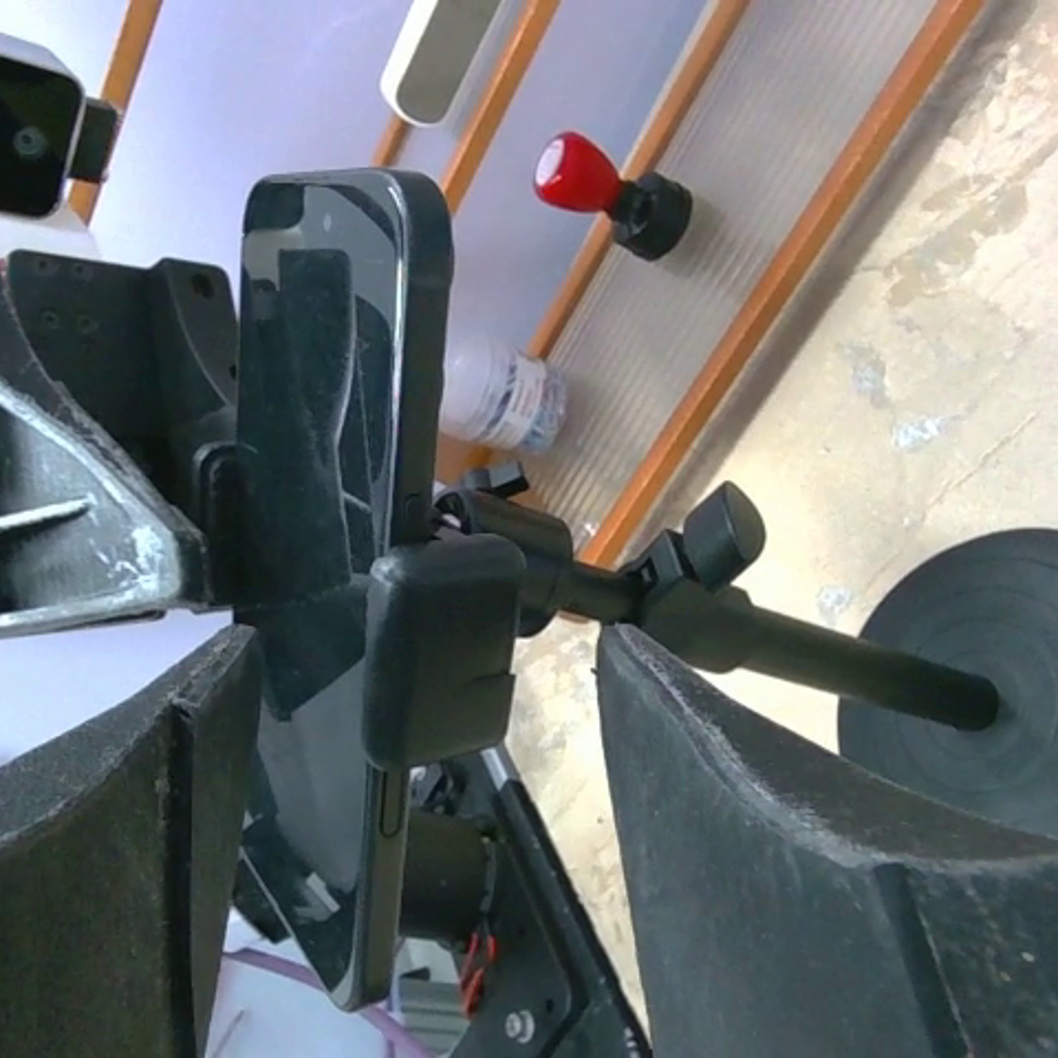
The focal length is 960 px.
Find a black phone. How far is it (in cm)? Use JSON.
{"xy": [347, 258], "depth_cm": 14.7}
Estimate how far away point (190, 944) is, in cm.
10.4
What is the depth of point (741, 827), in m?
0.08
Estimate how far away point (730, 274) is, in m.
0.45
